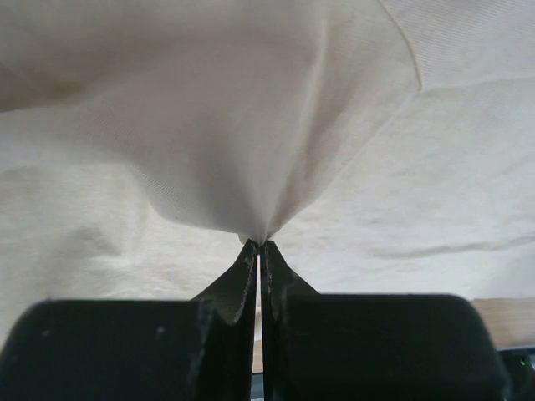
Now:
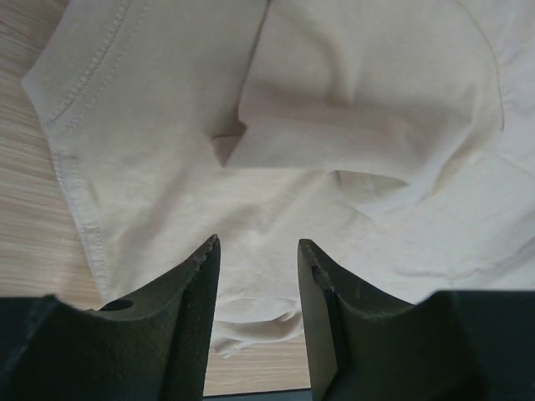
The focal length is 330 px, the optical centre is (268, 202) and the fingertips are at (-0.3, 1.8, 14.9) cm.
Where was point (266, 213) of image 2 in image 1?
[109, 233]
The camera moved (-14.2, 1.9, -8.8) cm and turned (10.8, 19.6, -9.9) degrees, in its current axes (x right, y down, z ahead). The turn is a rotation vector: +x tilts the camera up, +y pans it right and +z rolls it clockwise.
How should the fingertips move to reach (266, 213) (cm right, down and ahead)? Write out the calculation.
Same point in image 1: (109, 233)
Lens distortion: small
Corrected for the turn = (109, 233) rotated by (-10.8, -19.6, 9.9) degrees = (-86, 267)
Disparity in x = -86 - 266 = -352 px
Pixels from centre = -86 - 268 = -354 px
Depth = (focal length * move right - pixels from centre * move ahead) / disparity = (330 * (-14.2) - (-354) * (-8.8)) / (-352) = (-4686 - 3115.2) / (-352) = -7801.2 / (-352) = 22.2 cm
Right of the camera = (x - centre x) * depth / focal length = (266 - 268) * 22.2 / 330 = -0.1 cm
Down from the camera = (y - centre y) * depth / focal length = (213 - 202) * 22.2 / 330 = 0.7 cm
Offset = (right, down, depth) - fingertips = (-0.1, 0.7, 22.2) - (-0.3, 1.8, 14.9) = (0.2, -1.1, 7.3) cm
Between the fingers? no
